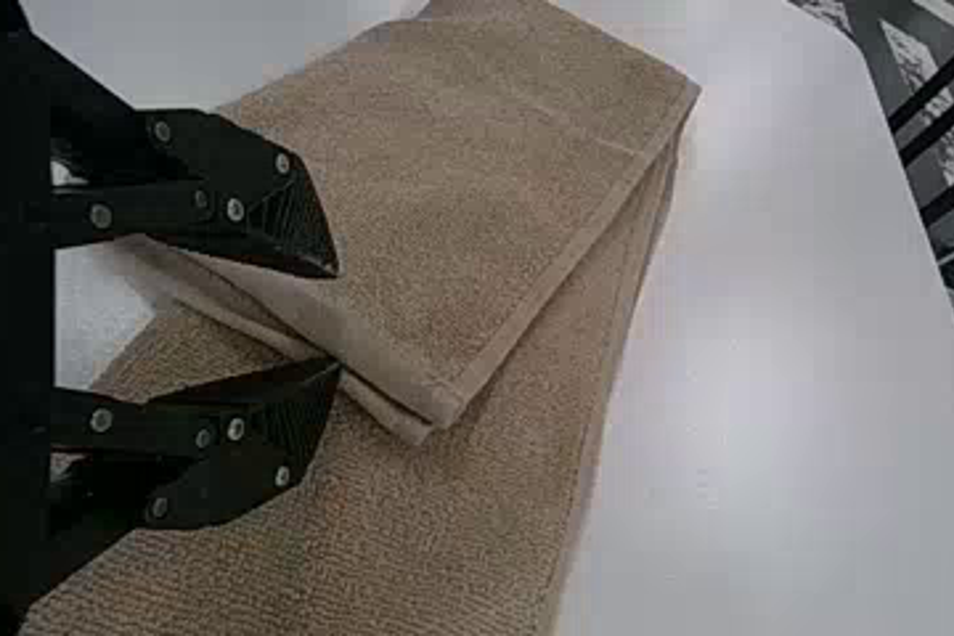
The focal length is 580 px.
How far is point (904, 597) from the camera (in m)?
0.26
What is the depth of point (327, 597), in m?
0.17
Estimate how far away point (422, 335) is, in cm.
21.9
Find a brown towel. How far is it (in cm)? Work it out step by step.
Position in the image: (483, 125)
Edge pixels: (269, 86), (568, 273)
Apparent span = √((568 − 269)² + (273 − 86)²) = 353 px
True span ≈ 16.8 cm
Distance from the camera = focal length × true span / apparent span = 580 × 16.8 / 353 = 27.6 cm
